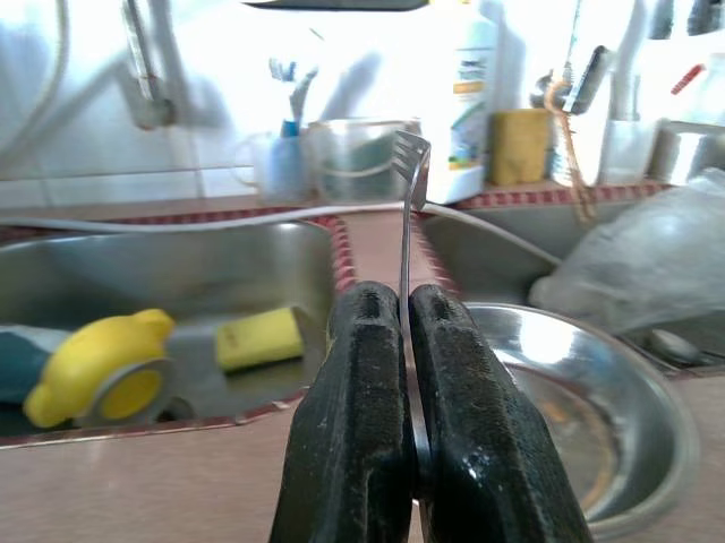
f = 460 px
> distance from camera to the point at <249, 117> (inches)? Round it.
Approximately 22 inches.
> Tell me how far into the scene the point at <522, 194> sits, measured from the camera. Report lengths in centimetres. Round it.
Estimated at 56 centimetres.
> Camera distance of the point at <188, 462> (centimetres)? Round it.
21 centimetres or so.
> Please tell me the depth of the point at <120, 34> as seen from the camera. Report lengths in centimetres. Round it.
Looks like 50 centimetres.
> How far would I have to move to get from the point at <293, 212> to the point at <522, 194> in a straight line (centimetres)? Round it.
It's about 28 centimetres.
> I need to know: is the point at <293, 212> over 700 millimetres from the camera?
no
